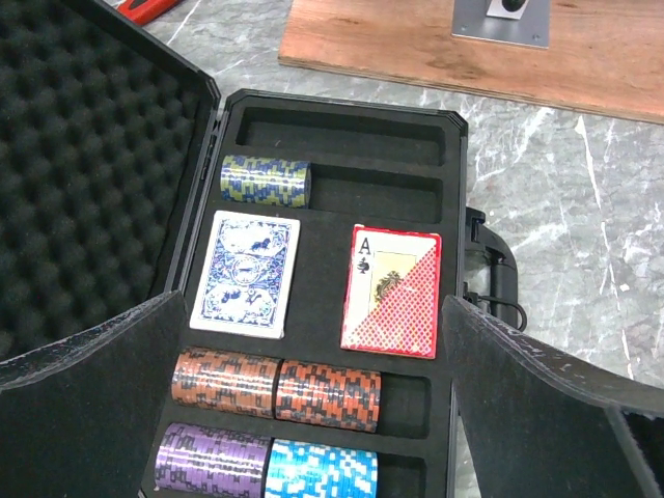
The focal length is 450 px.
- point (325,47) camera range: 0.460 m
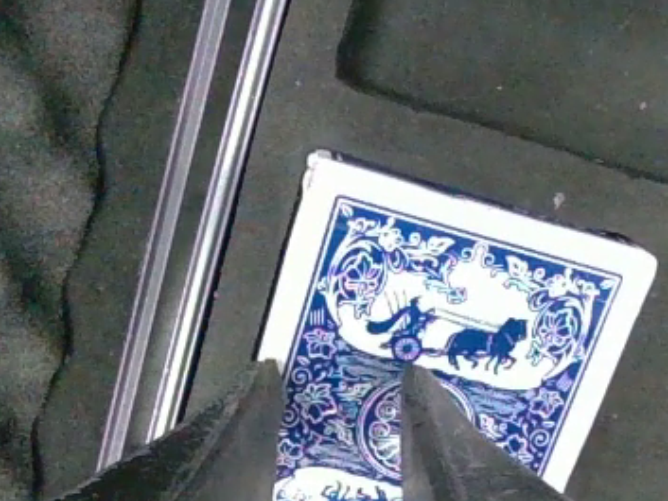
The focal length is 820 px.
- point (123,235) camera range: 0.157 m
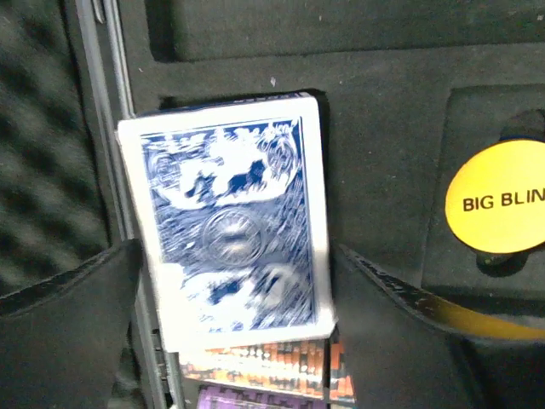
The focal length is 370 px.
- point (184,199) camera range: 0.122 m
